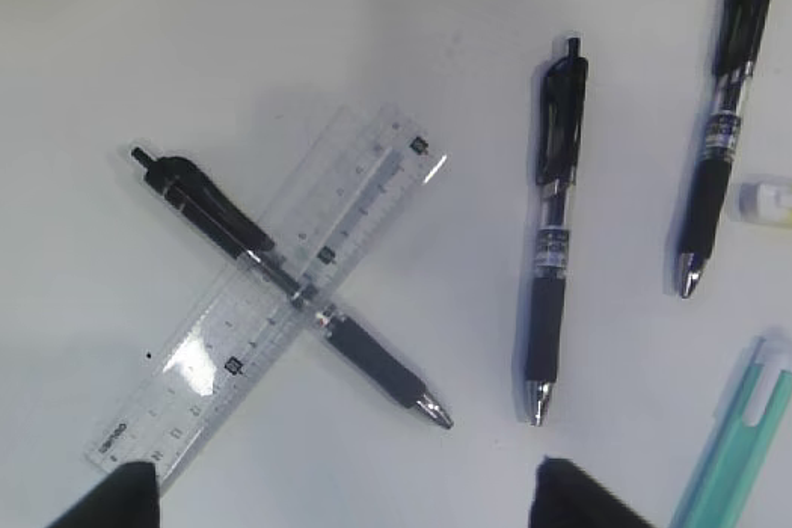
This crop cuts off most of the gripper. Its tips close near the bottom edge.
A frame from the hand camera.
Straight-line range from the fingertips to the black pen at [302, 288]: 0.15 meters.
